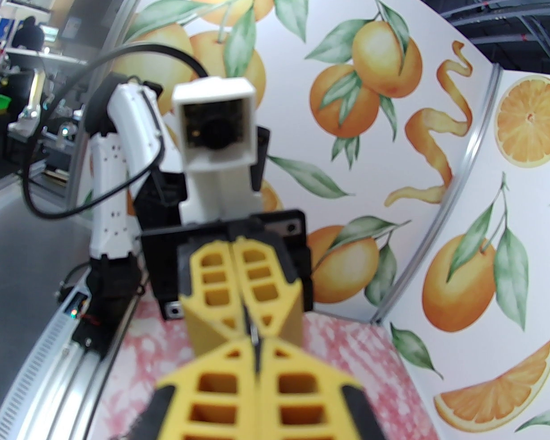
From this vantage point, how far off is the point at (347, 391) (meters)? 0.058 meters
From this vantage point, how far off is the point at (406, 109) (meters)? 0.689 meters
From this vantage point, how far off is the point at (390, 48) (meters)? 0.622 meters
